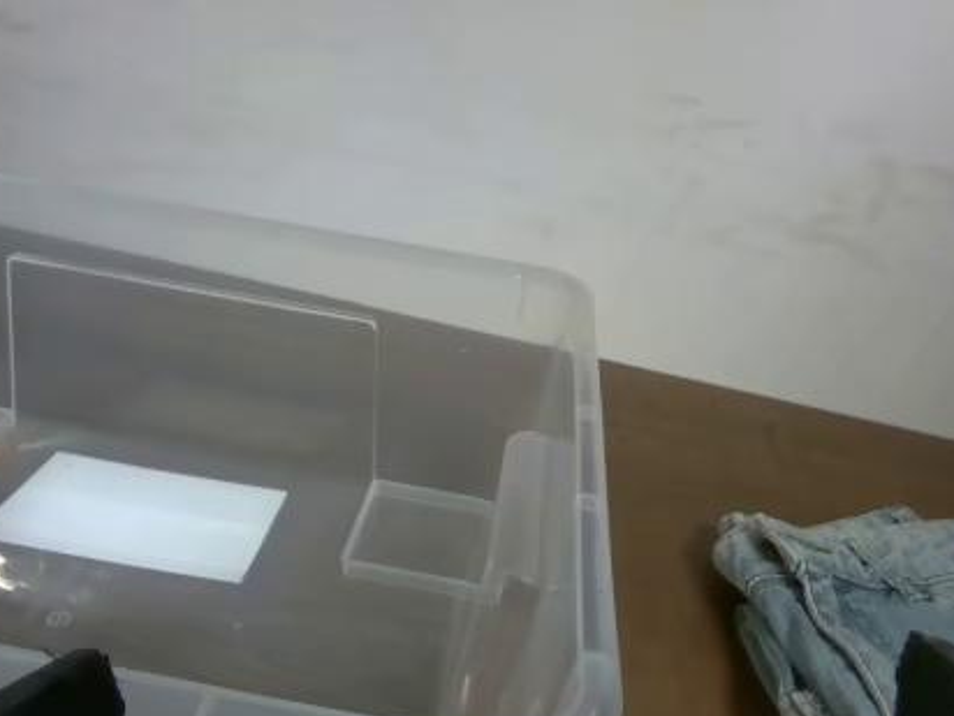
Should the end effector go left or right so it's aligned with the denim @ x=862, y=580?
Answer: Right
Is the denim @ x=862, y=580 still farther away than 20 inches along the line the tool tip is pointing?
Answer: No
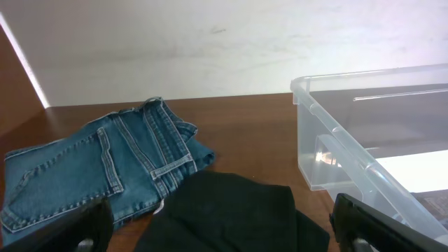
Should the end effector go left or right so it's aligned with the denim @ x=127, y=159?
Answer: Left
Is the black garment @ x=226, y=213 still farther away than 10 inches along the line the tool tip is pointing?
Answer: No
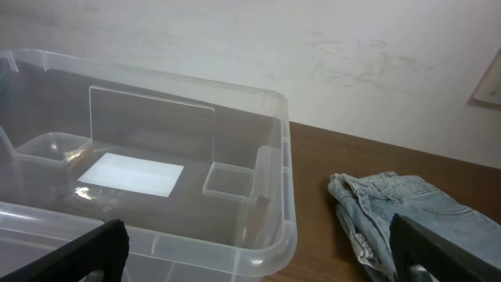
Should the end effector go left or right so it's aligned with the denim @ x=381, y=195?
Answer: Right
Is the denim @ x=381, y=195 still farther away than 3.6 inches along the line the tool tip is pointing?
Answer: Yes
